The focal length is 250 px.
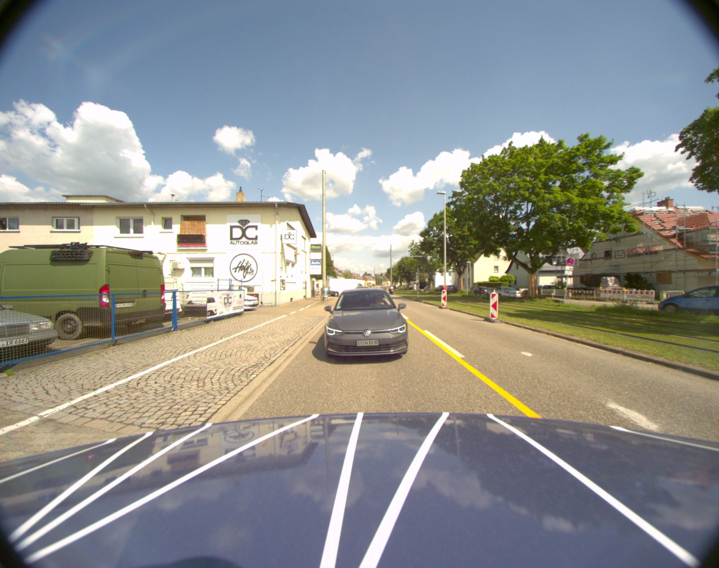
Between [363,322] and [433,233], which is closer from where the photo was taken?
[363,322]

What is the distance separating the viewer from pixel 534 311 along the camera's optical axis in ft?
51.1

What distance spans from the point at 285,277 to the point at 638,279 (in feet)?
113

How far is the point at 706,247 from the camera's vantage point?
20.8 meters

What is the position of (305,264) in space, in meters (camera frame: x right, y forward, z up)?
(-5.70, 25.96, 2.30)

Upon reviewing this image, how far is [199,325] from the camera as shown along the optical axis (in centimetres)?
915

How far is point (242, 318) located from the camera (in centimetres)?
1229

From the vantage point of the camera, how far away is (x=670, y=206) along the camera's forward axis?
1094 inches

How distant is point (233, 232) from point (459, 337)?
16608 millimetres

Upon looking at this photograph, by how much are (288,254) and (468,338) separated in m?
15.7

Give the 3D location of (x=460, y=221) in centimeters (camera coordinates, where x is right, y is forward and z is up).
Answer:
(984, 2508, 647)

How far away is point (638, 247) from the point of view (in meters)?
25.7

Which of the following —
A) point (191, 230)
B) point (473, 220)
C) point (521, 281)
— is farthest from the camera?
point (521, 281)

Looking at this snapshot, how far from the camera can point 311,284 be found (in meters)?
29.5

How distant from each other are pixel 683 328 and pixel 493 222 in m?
15.1

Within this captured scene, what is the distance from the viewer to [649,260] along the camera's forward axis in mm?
24813

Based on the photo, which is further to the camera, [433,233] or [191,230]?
[433,233]

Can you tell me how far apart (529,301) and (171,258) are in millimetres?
27566

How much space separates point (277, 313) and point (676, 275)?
116 feet

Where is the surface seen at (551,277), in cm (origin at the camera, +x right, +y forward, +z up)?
(3129, 4144, 153)

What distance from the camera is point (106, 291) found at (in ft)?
22.2

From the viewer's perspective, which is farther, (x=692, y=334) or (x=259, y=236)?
(x=259, y=236)

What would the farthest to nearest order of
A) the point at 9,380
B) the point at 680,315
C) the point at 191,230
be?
the point at 191,230, the point at 680,315, the point at 9,380
